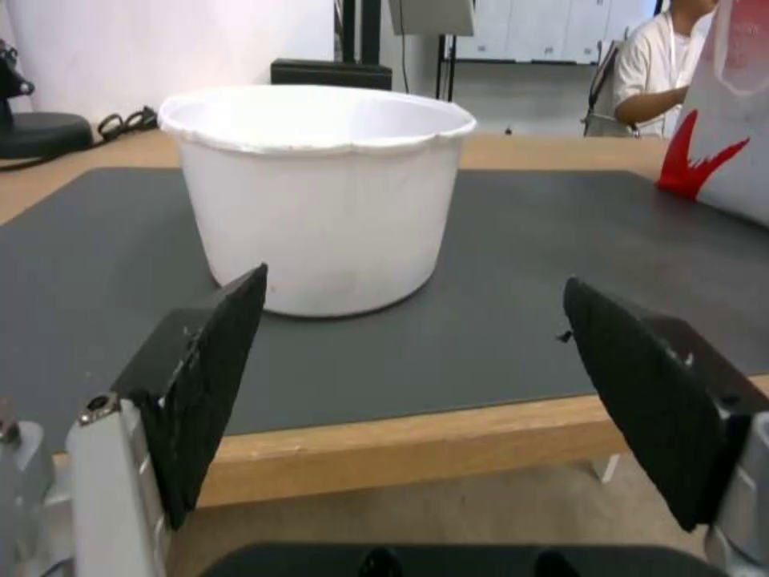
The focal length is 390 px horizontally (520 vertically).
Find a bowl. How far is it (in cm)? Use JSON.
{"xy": [316, 192], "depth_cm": 22.6}
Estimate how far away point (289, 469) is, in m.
0.188
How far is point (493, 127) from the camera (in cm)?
298.1
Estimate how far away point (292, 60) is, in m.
0.709
